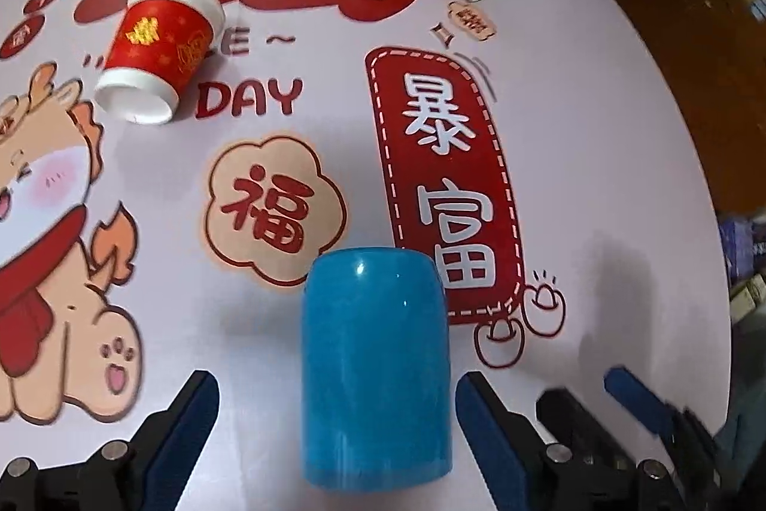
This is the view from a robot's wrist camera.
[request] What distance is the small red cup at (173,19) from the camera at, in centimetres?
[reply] ~15.8 cm
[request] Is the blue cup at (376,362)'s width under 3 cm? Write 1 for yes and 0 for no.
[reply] 0
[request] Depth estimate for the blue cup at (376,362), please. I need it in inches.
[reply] ~5.7 in
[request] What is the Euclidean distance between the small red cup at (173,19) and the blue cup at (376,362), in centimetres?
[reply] ~21.4 cm
